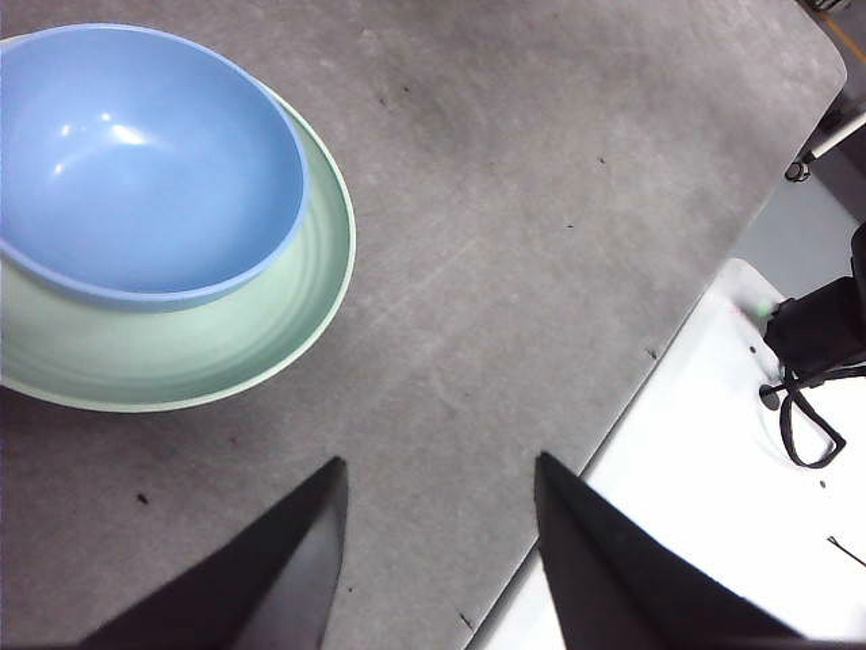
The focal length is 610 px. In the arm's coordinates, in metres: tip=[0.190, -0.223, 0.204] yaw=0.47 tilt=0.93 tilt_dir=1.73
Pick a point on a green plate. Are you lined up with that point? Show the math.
Green plate: at (71, 352)
Spot straight below the gripper: (290, 585)
Offset right in the picture: about -0.104 m
Offset up in the picture: about 0.083 m
Picture right, in the arm's axes = (cos(yaw), sin(yaw)) = (cos(0.47), sin(0.47)) = (0.892, 0.453)
Picture up, in the arm's axes = (-sin(yaw), cos(yaw)) = (-0.453, 0.892)
Move = offset right * picture right + offset up * picture up = -0.104 * (0.892, 0.453) + 0.083 * (-0.453, 0.892) = (-0.130, 0.027) m
New position = tip + move = (0.190, -0.223) + (-0.130, 0.027) = (0.060, -0.196) m
Length of the move = sqrt((-0.130)^2 + 0.027^2) = 0.133 m
Lined up (within 0.02 m)? 0.133 >= 0.02, so no
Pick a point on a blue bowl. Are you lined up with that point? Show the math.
Blue bowl: at (154, 168)
Spot straight below the gripper: (290, 585)
Offset right in the picture: about -0.093 m
Offset up in the picture: about 0.186 m
Picture right, in the arm's axes = (cos(yaw), sin(yaw)) = (cos(0.47), sin(0.47)) = (0.892, 0.453)
Picture up, in the arm's axes = (-sin(yaw), cos(yaw)) = (-0.453, 0.892)
Move = offset right * picture right + offset up * picture up = -0.093 * (0.892, 0.453) + 0.186 * (-0.453, 0.892) = (-0.167, 0.124) m
New position = tip + move = (0.190, -0.223) + (-0.167, 0.124) = (0.023, -0.099) m
Length of the move = sqrt((-0.167)^2 + 0.124^2) = 0.208 m
Lined up (within 0.02 m)? 0.208 >= 0.02, so no
